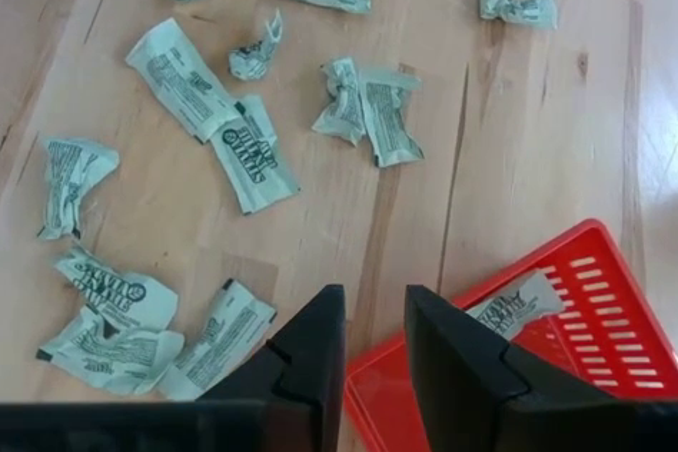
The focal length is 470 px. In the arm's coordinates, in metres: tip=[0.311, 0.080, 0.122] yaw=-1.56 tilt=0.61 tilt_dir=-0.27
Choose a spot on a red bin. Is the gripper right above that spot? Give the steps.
Red bin: pixel (572, 332)
Spot straight below the gripper: (311, 323)
Offset right in the picture: about 0.147 m
Offset up in the picture: about -0.005 m
Picture right, in the arm's axes = (cos(yaw), sin(yaw)) = (cos(-1.56), sin(-1.56)) = (0.011, -1.000)
Picture up, in the arm's axes = (-sin(yaw), cos(yaw)) = (1.000, 0.011)
Move = offset right * picture right + offset up * picture up = 0.147 * (0.011, -1.000) + (-0.005) * (1.000, 0.011) = (-0.003, -0.147) m
Goal = tip + move = (0.311, 0.080) + (-0.003, -0.147) = (0.308, -0.067) m
Distance to move = sqrt((-0.003)^2 + (-0.147)^2) = 0.147 m
Lined up (within 0.02 m)? 0.147 >= 0.02, so no
